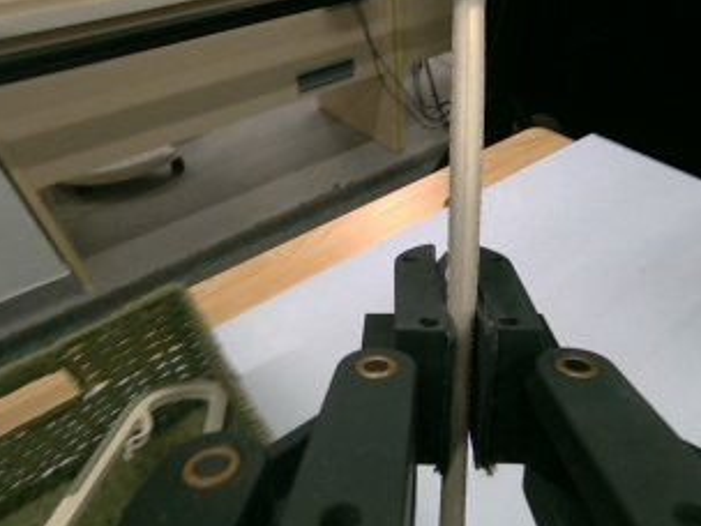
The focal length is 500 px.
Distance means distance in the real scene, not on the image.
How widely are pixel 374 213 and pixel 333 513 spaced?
0.611 meters

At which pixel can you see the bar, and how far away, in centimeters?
(466, 155), 8.0 centimeters

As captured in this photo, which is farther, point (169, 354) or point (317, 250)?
point (317, 250)

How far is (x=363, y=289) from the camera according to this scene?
1.718 ft

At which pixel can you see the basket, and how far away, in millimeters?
(125, 351), 377 millimeters

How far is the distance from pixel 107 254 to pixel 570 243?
147.0cm

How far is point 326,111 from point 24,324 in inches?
55.21

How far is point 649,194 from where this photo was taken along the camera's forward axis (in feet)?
1.948

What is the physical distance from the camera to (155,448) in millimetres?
402

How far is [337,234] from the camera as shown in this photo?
0.627m

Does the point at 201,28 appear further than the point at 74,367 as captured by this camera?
Yes

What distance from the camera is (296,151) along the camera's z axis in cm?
201.0

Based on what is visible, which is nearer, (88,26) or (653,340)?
(653,340)

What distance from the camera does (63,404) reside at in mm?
369

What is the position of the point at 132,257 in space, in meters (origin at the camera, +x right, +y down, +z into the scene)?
(-0.661, -0.018, 1.596)

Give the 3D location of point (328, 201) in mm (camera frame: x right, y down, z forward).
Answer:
(-70, -209, 1724)

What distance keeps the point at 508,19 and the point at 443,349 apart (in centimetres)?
157.0

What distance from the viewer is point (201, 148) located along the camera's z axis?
208.9 centimetres

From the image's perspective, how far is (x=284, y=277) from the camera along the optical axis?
57.6 cm
